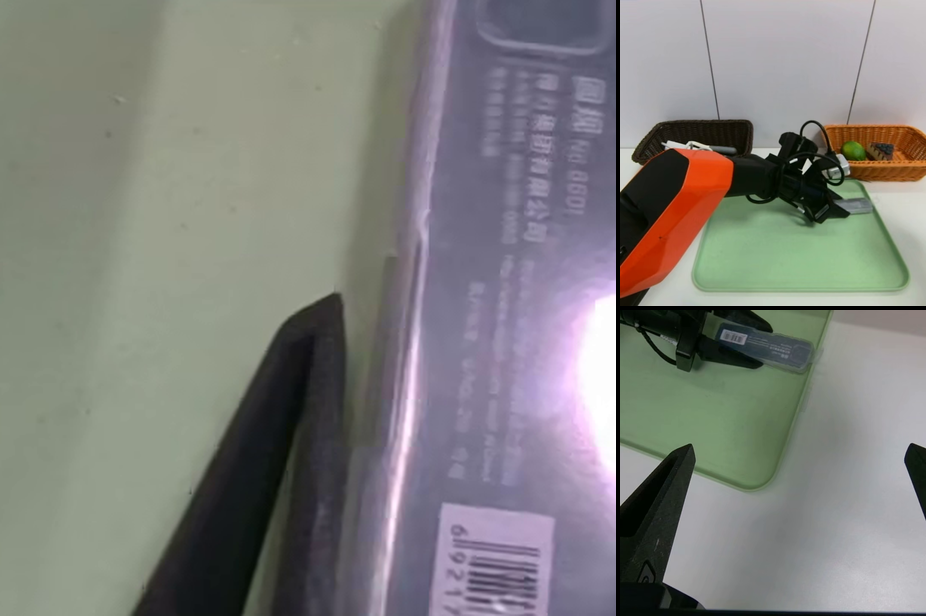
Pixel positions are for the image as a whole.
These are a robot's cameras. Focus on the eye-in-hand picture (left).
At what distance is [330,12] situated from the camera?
150 millimetres

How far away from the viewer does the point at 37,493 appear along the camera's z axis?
127 mm

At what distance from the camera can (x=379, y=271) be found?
13.4 cm

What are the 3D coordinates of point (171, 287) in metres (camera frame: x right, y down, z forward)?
(-0.018, -0.003, 0.136)

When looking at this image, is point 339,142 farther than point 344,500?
Yes

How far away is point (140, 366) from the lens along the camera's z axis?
0.132 metres

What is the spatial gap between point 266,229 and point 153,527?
0.143 ft

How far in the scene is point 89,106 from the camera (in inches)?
5.80

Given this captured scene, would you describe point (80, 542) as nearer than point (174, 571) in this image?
No

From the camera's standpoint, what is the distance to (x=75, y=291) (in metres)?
0.137

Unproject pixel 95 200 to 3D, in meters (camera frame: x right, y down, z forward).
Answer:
(-0.029, -0.015, 0.142)

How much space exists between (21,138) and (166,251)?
0.028m

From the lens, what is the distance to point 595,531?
109mm

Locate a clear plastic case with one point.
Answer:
(520, 321)

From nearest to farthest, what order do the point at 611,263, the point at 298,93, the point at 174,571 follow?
the point at 174,571, the point at 611,263, the point at 298,93

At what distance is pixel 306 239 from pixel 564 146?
3.8 cm

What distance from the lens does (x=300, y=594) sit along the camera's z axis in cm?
10.3
